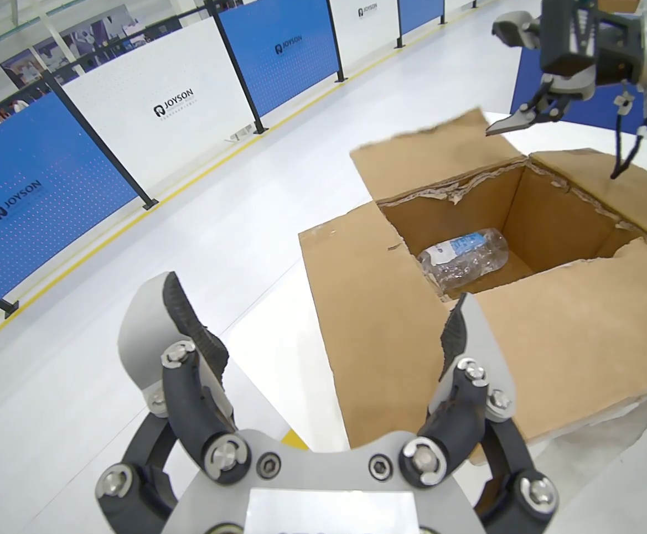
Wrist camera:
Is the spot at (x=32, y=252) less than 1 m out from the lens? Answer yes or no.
no

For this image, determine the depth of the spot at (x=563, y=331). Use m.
0.200

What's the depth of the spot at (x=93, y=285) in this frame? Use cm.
181.9

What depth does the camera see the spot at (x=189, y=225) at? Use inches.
78.7

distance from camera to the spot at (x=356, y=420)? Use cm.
17.4

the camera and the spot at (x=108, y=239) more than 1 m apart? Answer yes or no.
yes

